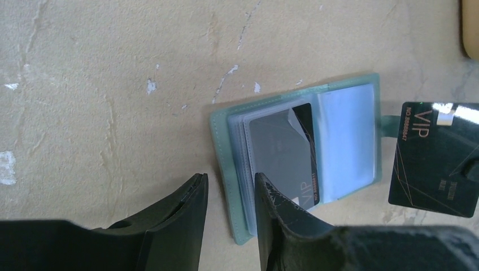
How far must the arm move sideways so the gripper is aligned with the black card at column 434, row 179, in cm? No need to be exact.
Looks like 15 cm to the right.

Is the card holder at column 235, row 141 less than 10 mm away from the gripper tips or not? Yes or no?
No

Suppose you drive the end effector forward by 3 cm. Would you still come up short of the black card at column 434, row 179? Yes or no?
No

